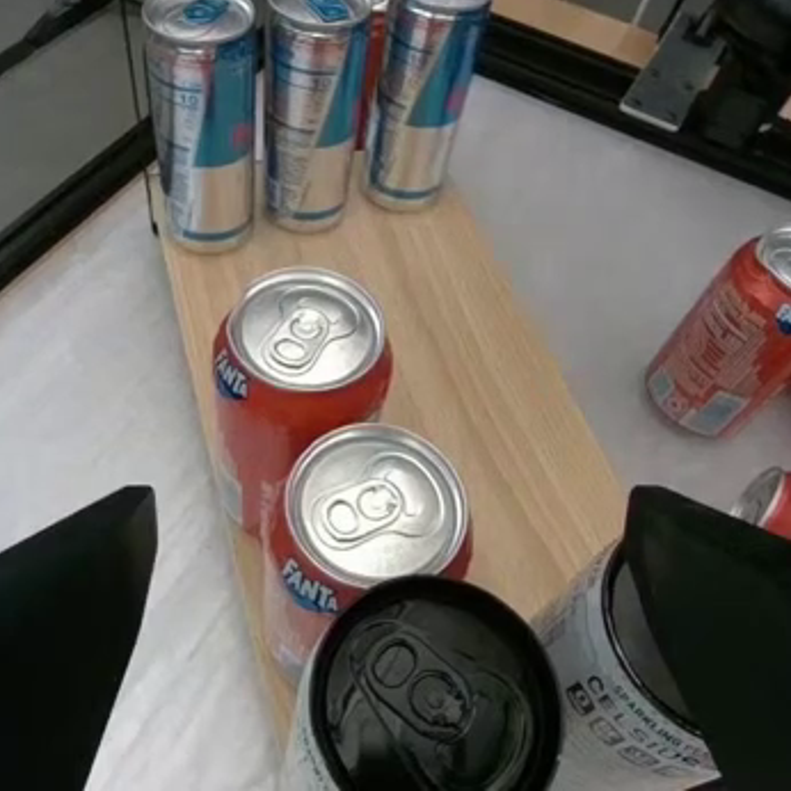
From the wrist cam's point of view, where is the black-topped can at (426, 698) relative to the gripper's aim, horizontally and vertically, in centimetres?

1.3 centimetres to the right, 5.9 centimetres down

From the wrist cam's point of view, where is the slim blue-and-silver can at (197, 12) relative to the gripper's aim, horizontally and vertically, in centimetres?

6.6 centimetres to the left, 10.2 centimetres up

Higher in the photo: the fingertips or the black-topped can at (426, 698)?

the fingertips

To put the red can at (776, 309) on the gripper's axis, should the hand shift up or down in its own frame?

down

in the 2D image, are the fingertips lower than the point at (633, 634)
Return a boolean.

false

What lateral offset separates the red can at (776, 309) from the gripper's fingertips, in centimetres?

21.2 centimetres to the right

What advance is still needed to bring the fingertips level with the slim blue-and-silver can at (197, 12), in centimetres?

28.0 centimetres

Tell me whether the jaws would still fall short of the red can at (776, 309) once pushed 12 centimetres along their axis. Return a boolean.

true

